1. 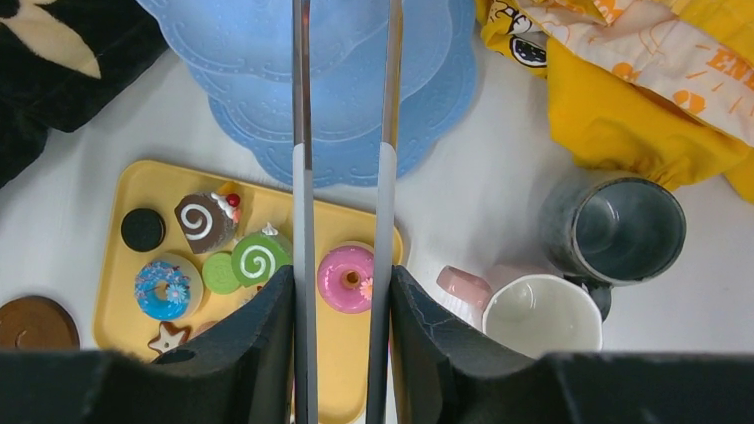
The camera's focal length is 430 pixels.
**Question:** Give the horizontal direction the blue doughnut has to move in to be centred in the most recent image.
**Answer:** right

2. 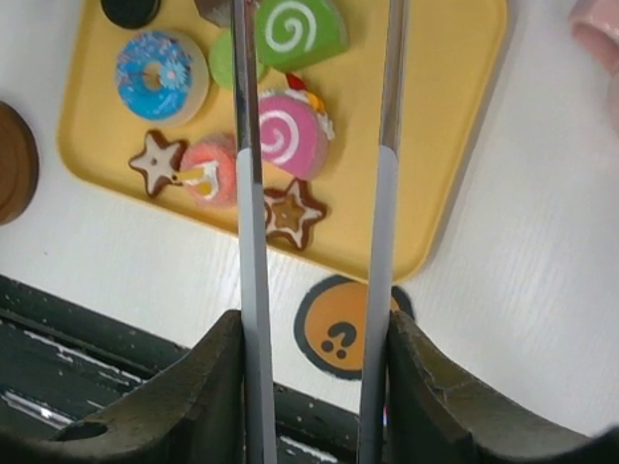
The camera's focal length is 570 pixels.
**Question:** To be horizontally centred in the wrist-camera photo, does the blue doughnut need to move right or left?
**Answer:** right

